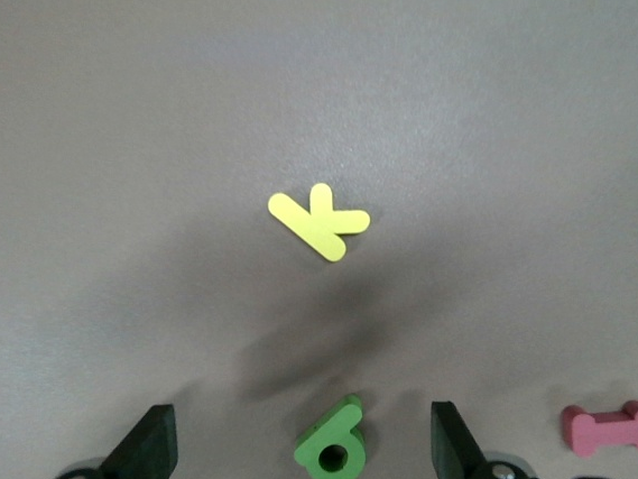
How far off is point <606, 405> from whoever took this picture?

6.4 inches

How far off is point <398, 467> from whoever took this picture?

6.6 inches

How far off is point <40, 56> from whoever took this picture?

6.5 inches

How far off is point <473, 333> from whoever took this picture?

6.4 inches

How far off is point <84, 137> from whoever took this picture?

6.5 inches

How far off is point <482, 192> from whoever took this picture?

6.3 inches

